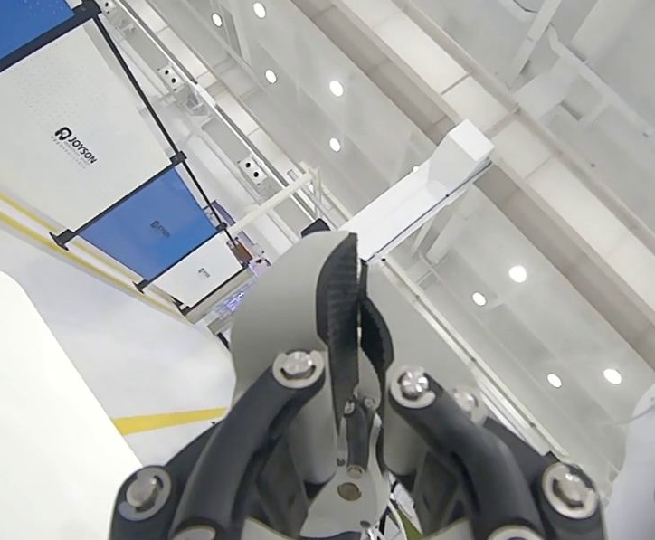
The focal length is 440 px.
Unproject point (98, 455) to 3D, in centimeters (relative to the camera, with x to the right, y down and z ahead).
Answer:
(-28.5, 23.0, 55.3)

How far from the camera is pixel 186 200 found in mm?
4210

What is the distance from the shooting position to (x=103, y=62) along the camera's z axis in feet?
8.444

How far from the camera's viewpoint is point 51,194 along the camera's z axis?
10.207 ft

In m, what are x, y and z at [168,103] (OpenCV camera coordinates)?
(-2.475, -2.601, 6.993)

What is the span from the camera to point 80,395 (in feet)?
2.040

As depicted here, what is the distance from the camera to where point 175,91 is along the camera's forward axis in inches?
276.51

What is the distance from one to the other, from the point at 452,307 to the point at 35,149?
6.037 meters

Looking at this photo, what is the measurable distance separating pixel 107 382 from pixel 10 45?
1.755 metres

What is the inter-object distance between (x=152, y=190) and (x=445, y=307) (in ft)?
16.401

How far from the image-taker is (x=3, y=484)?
15.30 inches

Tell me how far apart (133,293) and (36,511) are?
4.123 meters

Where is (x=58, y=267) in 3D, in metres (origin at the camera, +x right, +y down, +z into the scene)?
(-1.787, -0.018, 3.017)

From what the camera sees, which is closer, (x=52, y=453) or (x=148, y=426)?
(x=52, y=453)

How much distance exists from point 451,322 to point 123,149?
5.530 m

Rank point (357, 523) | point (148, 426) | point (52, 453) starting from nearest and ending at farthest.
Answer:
point (357, 523) → point (52, 453) → point (148, 426)

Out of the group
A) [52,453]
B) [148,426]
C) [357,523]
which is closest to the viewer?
[357,523]

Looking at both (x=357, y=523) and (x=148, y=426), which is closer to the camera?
(x=357, y=523)

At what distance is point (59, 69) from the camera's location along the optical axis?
7.960 feet

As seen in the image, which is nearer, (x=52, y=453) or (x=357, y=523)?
(x=357, y=523)

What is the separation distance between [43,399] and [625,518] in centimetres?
65.9

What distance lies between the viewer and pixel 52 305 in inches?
100.13

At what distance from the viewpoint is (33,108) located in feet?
8.267
